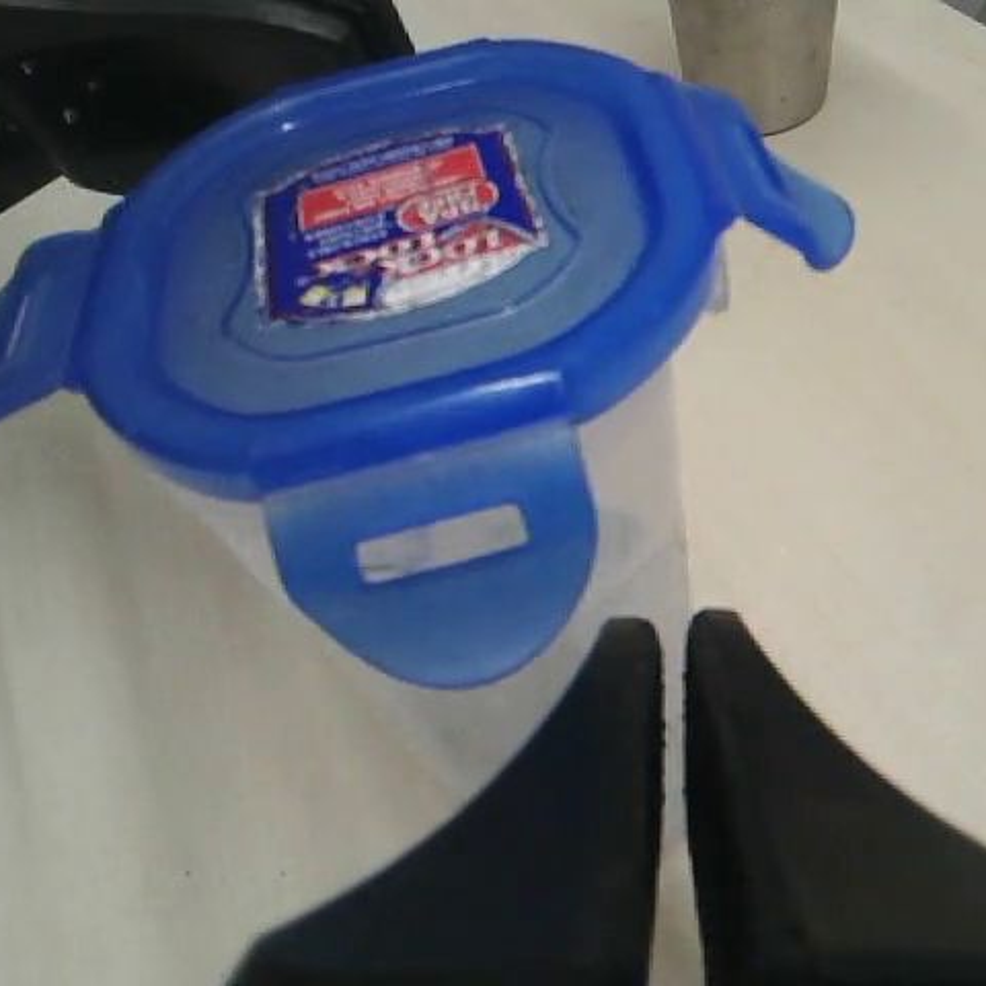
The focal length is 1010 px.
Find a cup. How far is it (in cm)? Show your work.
Pixel: (754, 52)
Edge pixels: (680, 67), (830, 67)
Span in pixels = 830 - 680 = 150 px
Physical span ≈ 6.5 cm
Distance from the camera = focal length * physical span / span in pixels = 1010 * 6.5 / 150 = 43.8 cm
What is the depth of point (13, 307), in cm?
14.2
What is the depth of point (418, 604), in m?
0.122
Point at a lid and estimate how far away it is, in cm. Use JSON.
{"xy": [387, 245], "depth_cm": 13.4}
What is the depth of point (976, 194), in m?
0.406
